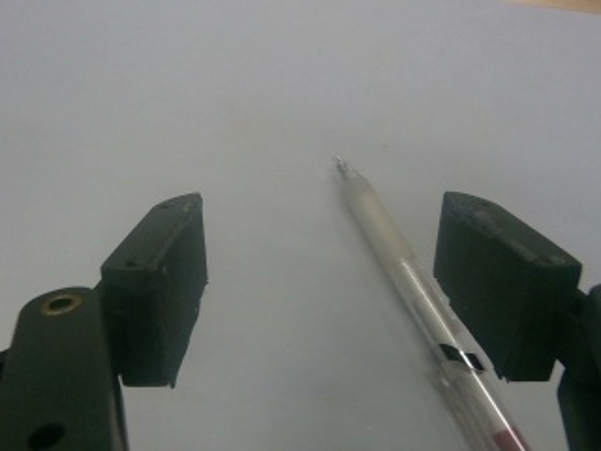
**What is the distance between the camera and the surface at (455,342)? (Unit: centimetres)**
Around 12.8 centimetres.

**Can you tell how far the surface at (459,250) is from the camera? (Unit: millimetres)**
Maybe 95 millimetres.

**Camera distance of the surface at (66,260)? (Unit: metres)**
0.159 metres from the camera.

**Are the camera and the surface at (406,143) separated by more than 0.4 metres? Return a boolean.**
false

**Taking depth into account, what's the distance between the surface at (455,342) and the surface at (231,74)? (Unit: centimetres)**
roughly 16.6 centimetres

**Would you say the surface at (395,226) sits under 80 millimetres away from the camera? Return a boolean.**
false

